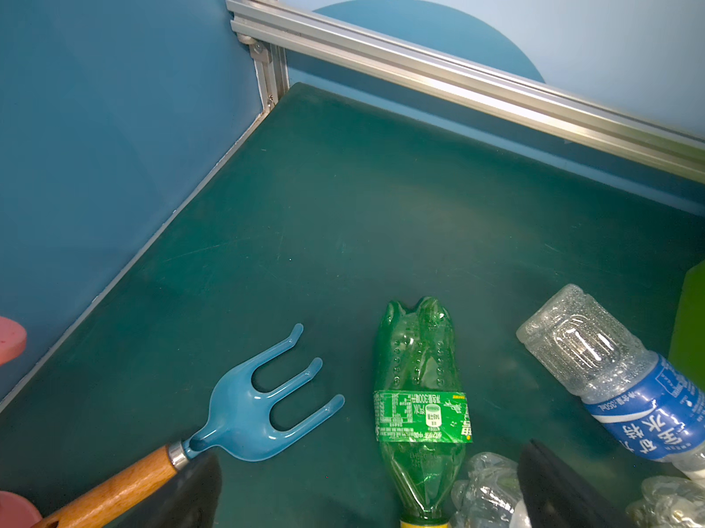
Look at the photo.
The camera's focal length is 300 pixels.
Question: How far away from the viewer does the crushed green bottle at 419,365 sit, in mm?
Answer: Around 207 millimeters

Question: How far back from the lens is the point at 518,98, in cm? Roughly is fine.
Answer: Around 32 centimeters

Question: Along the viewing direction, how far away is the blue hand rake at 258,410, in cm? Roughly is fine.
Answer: Around 22 centimeters

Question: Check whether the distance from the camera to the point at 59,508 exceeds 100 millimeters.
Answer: Yes

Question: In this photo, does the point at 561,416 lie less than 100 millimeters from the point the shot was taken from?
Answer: No

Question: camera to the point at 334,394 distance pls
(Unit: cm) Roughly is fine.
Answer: Around 23 centimeters

